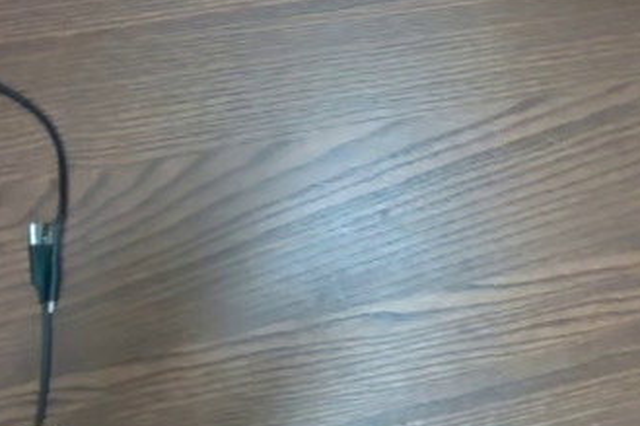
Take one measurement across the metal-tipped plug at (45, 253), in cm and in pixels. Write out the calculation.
Real size ≈ 5.2 cm
Opposite edges: (45, 222), (45, 306)
Size in the image = 306 - 222 = 84 px
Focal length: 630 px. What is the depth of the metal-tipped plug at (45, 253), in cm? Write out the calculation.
Depth = focal length · real size / size in the image = 630 · 5.2 / 84 = 39.0 cm
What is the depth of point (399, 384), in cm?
42.5
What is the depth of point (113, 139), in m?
0.403
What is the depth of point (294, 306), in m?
0.416
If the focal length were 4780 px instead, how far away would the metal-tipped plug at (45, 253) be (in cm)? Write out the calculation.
Depth = focal length · real size / size in the image = 4780 · 5.2 / 84 = 295.9 cm
